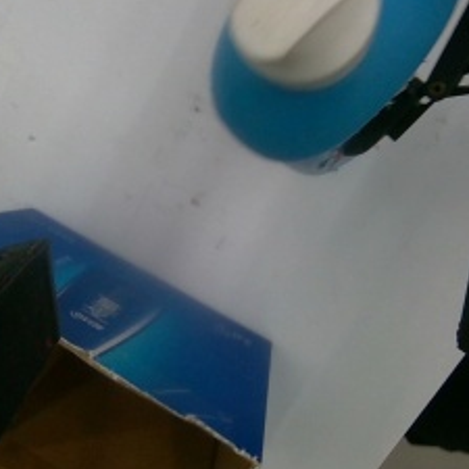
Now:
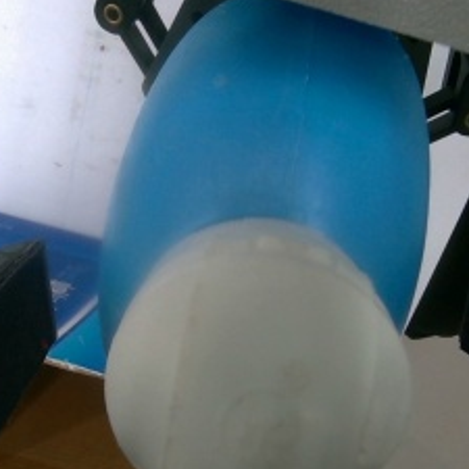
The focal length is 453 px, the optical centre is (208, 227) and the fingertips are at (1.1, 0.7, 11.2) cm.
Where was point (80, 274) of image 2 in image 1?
[129, 297]
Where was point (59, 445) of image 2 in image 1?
[68, 452]
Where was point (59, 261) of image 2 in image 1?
[109, 282]
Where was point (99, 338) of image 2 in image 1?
[143, 359]
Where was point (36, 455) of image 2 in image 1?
[45, 456]
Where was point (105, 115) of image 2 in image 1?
[183, 165]
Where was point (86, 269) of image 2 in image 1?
[135, 294]
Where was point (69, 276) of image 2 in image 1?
[119, 297]
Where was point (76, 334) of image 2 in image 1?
[120, 350]
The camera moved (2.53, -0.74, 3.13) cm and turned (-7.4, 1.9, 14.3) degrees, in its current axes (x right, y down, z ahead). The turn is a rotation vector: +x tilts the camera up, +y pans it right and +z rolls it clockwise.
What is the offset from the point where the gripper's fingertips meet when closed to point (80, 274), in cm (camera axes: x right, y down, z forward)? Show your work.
Match in image 1: (129, 297)
Lens distortion: small
Without the rotation = (129, 297) rotated by (7.4, -1.9, -14.3) degrees = (127, 258)
Disparity in x = 127 - 80 = 47 px
Pixels from centre = 127 - 208 = -81 px
Depth = (focal length * move right - pixels from centre * move ahead) / disparity = (453 * 2.53 - (-81) * 3.13) / 47 = (1146.09 - (-253.53)) / 47 = 1399.62 / 47 = 29.8 cm
Right of the camera = (x - centre x) * depth / focal length = (80 - 208) * 29.8 / 453 = -8.4 cm
Down from the camera = (y - centre y) * depth / focal length = (274 - 227) * 29.8 / 453 = 3.1 cm
From the fingertips = (right, down, depth) - fingertips = (-8.4, 3.1, 29.8) - (1.1, 0.7, 11.2) = (-9.5, 2.4, 18.6) cm
Between the fingers? no
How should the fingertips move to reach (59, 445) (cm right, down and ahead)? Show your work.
Match in image 1: (68, 452)
Lens distortion: small
Without the rotation = (68, 452) rotated by (7.4, -1.9, -14.3) degrees = (110, 413)
Disparity in x = 110 - 59 = 51 px
Pixels from centre = 110 - 208 = -98 px
Depth = (focal length * move right - pixels from centre * move ahead) / disparity = (453 * 2.53 - (-98) * 3.13) / 51 = (1146.09 - (-306.74)) / 51 = 1452.83 / 51 = 28.5 cm
Right of the camera ~ -9.5 cm
Down from the camera ~ 13.9 cm
From the fingertips = (right, down, depth) - fingertips = (-9.5, 13.9, 28.5) - (1.1, 0.7, 11.2) = (-10.6, 13.2, 17.3) cm
Between the fingers? no
